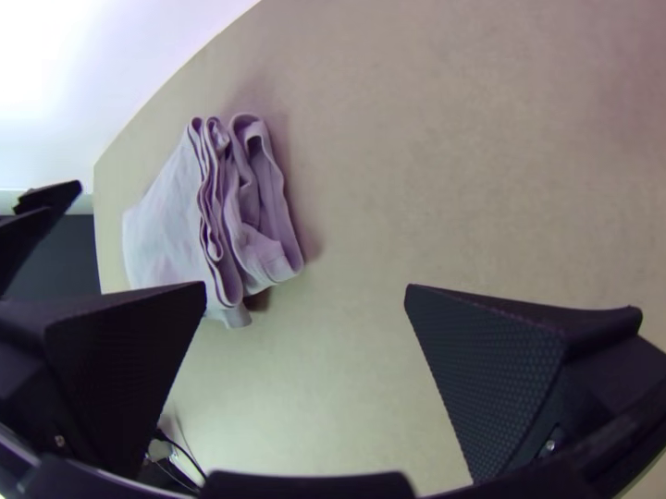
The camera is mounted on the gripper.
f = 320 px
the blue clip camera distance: not in frame
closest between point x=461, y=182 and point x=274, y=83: point x=461, y=182
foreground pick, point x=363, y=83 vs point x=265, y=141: point x=363, y=83
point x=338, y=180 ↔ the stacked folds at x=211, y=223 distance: 4.3 in
